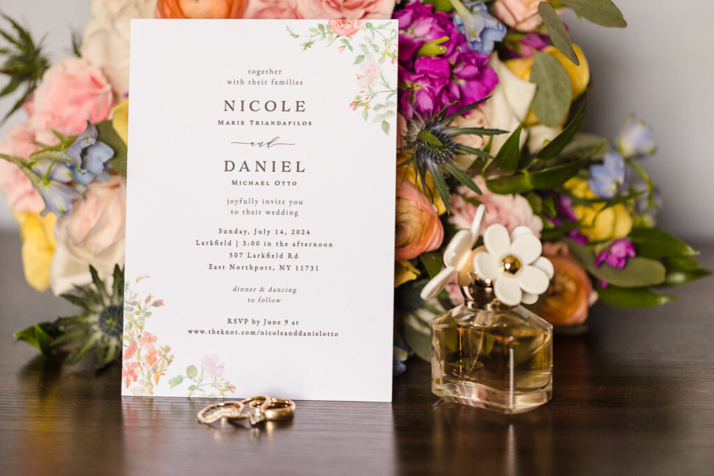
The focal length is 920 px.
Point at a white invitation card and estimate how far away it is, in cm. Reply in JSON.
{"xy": [261, 208], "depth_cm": 43.2}
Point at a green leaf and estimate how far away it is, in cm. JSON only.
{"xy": [624, 274], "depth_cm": 52.0}
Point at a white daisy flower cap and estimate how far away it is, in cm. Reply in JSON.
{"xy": [497, 262], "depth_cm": 40.8}
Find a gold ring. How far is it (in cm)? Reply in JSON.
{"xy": [220, 412], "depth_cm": 40.5}
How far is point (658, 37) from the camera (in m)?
0.69
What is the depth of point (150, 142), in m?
0.44
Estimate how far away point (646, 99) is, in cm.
70.0
